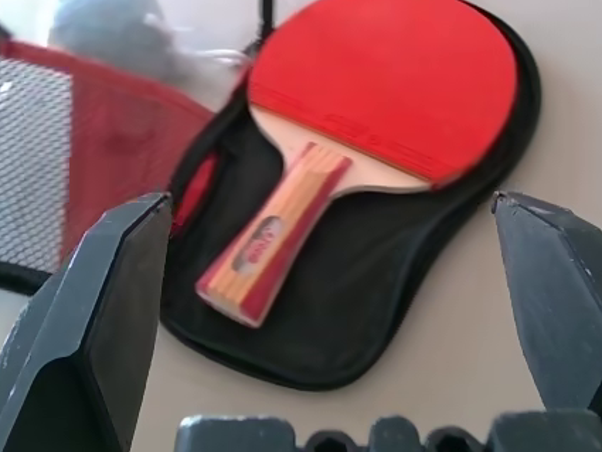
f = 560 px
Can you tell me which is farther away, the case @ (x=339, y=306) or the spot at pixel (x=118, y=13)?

The spot at pixel (x=118, y=13) is further.

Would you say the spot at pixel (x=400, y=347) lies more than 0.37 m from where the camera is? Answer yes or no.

no

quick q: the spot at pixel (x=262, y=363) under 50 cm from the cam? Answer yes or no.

yes

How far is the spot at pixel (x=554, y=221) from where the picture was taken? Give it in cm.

Approximately 10.1 cm.

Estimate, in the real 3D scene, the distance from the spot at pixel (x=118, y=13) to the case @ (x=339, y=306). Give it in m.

Approximately 0.223 m.

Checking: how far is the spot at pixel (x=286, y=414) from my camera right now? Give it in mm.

Around 241 mm.

